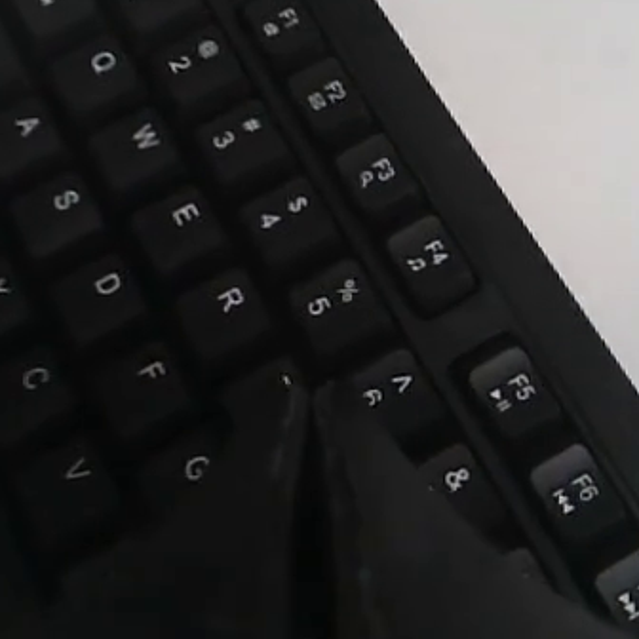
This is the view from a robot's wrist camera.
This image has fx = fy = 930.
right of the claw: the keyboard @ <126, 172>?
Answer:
no
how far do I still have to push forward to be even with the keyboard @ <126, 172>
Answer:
7.5 cm
